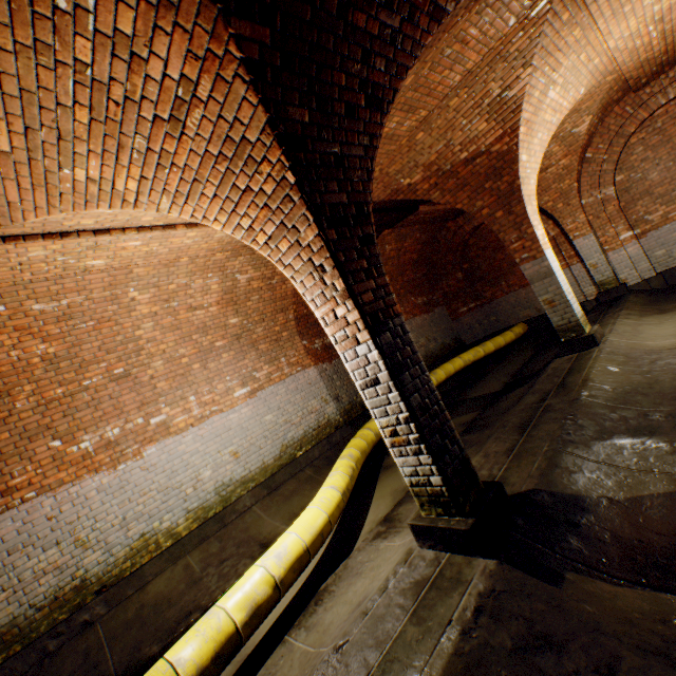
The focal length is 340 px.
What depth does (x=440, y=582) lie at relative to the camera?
2.44m

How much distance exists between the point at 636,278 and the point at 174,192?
1098cm

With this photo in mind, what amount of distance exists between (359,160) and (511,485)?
325cm

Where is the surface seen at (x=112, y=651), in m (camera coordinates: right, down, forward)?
(-2.83, 3.93, 4.24)

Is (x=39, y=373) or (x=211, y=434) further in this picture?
(x=211, y=434)

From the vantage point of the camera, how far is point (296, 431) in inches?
298

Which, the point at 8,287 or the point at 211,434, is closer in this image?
the point at 8,287

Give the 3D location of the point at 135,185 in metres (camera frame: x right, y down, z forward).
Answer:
(-1.75, -1.32, 2.93)

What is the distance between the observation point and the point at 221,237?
207 inches

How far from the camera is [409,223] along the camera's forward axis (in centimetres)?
938

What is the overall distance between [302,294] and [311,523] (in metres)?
2.73

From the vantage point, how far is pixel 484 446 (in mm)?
4477

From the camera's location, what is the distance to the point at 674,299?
24.3 ft

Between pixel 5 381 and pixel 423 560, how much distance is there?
5.76 meters

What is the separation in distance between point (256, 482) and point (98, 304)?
166 inches

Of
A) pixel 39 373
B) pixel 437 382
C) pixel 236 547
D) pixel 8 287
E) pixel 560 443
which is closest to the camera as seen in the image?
pixel 560 443

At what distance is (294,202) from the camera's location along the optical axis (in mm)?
2578

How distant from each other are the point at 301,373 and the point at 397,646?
624 centimetres

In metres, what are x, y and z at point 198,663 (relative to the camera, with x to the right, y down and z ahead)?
(-1.10, 2.56, 2.65)

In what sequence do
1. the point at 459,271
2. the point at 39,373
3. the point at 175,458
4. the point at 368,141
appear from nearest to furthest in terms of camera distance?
the point at 368,141
the point at 39,373
the point at 175,458
the point at 459,271

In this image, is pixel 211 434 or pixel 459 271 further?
pixel 459 271

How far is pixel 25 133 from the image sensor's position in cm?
247

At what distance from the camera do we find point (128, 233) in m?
4.14
